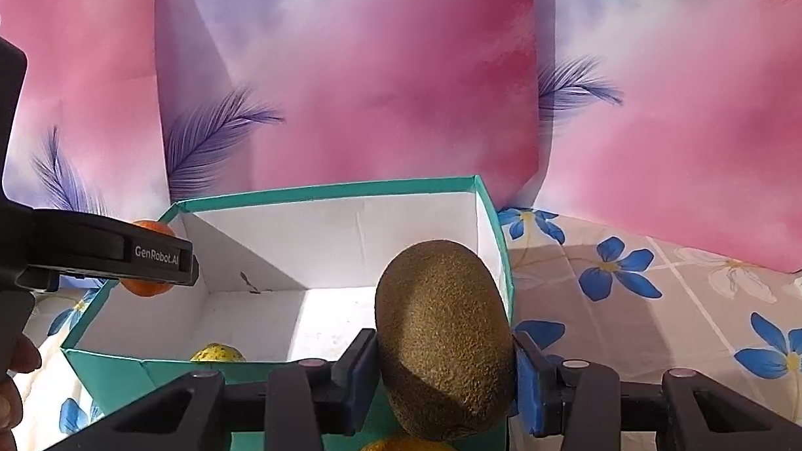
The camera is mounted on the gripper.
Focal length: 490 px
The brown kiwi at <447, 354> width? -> 3.5 centimetres
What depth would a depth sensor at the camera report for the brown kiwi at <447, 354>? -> 11.8 centimetres
